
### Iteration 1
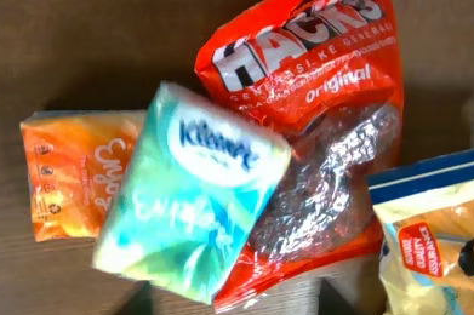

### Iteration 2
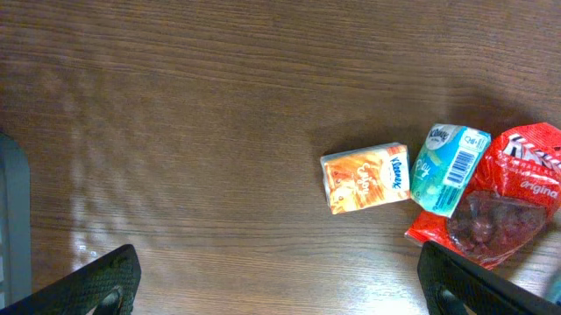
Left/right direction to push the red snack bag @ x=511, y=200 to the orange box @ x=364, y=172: left.
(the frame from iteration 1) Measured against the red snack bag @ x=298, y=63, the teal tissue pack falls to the left in the image.
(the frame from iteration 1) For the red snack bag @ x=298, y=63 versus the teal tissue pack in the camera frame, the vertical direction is up.
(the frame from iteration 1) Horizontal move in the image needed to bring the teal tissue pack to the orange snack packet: left.
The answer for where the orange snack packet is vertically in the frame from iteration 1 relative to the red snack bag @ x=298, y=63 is down.
